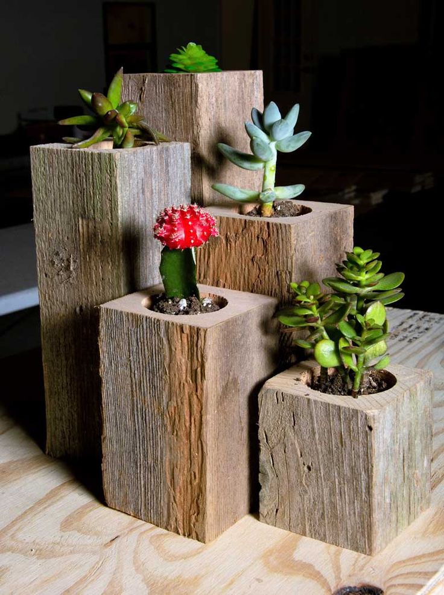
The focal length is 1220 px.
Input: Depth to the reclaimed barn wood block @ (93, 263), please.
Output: 95.8 cm
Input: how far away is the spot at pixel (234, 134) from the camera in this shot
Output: 104.2 cm
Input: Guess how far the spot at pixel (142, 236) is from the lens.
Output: 95.8 cm
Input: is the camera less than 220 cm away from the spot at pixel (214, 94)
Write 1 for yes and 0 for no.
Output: 1
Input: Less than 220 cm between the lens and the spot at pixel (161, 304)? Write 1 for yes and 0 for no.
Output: 1
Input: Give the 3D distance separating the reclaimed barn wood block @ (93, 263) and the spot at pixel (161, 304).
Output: 8.0 cm
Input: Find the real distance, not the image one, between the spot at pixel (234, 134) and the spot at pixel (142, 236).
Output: 14.4 cm
